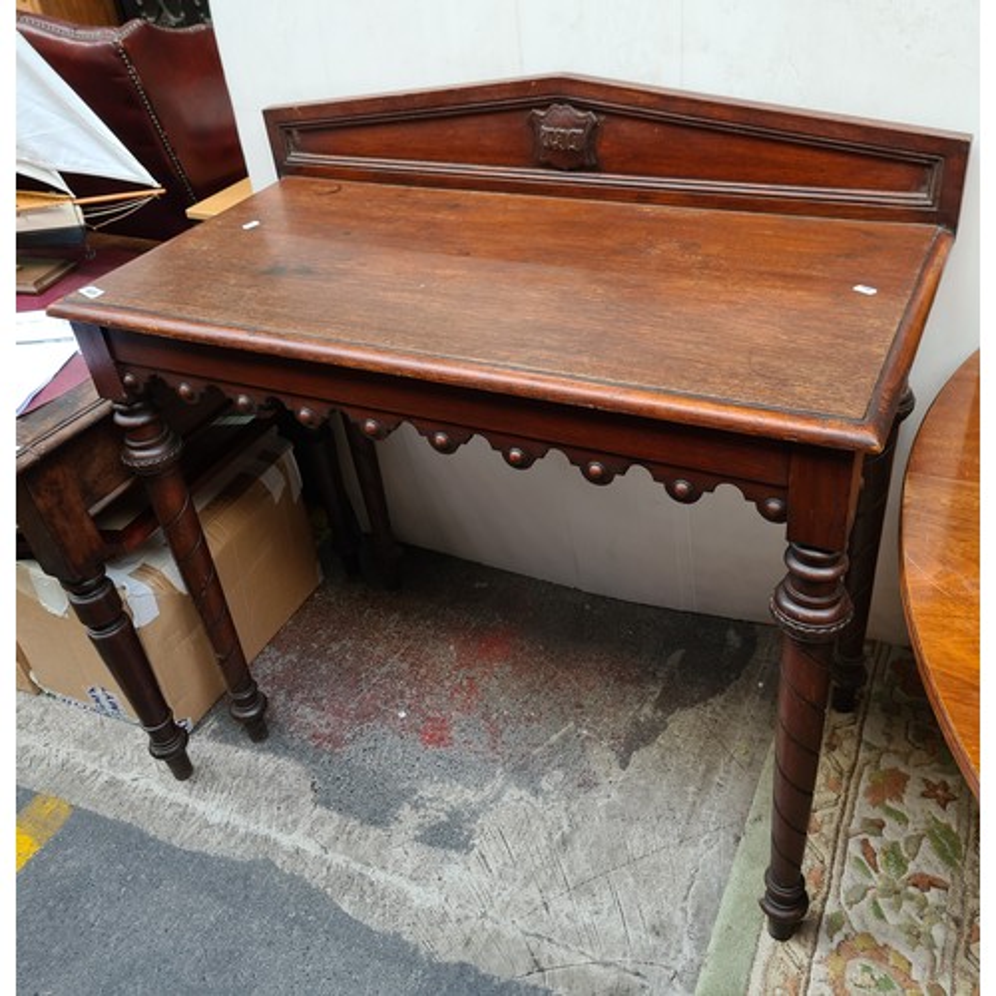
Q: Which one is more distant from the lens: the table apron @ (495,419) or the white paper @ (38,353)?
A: white paper
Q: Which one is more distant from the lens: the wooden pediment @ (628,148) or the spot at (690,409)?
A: wooden pediment @ (628,148)
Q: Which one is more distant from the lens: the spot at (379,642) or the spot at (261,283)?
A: spot at (379,642)
